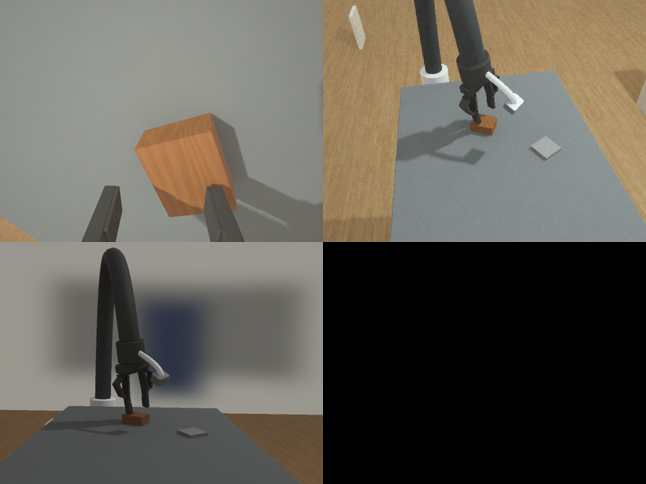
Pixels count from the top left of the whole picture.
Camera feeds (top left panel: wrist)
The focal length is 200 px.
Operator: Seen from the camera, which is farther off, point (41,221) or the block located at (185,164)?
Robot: point (41,221)
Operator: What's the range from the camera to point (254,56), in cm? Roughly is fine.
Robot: 11
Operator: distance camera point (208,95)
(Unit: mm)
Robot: 122
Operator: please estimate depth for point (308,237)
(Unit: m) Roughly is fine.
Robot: 0.16
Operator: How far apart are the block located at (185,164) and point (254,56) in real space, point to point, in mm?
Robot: 72
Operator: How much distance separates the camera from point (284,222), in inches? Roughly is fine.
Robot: 6
